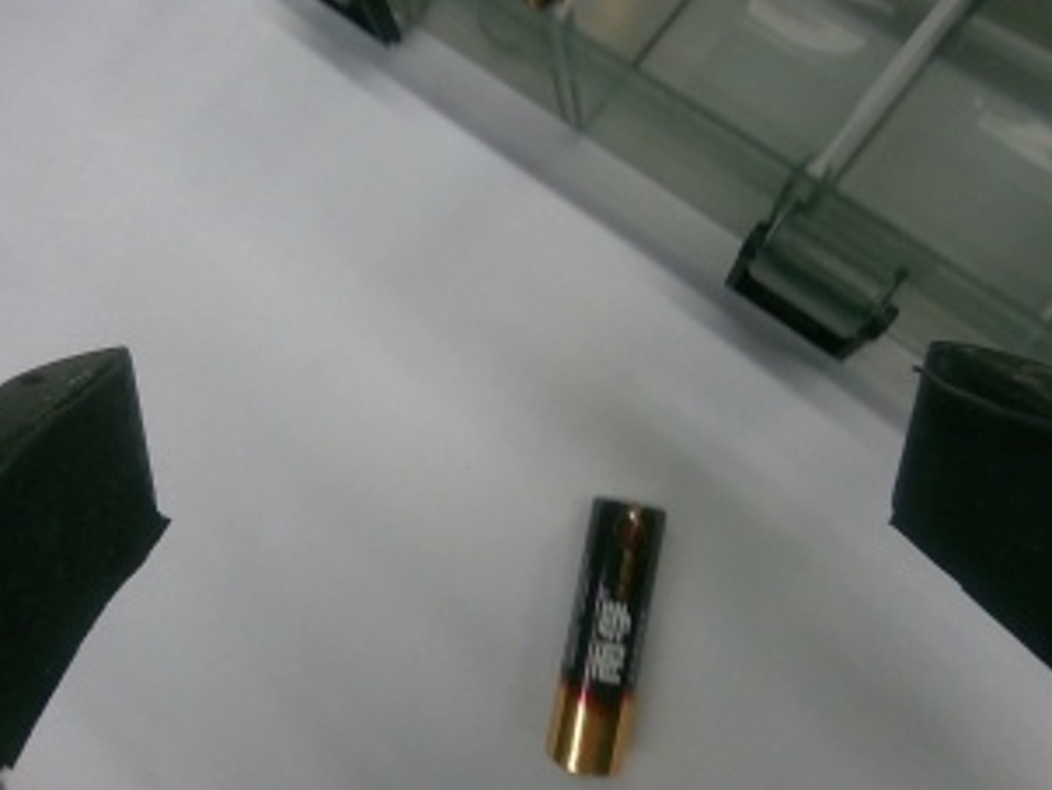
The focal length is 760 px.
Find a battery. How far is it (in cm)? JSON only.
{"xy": [607, 659], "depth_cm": 13.3}
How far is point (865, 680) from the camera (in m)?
0.14
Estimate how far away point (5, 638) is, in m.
0.06
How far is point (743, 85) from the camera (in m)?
0.15
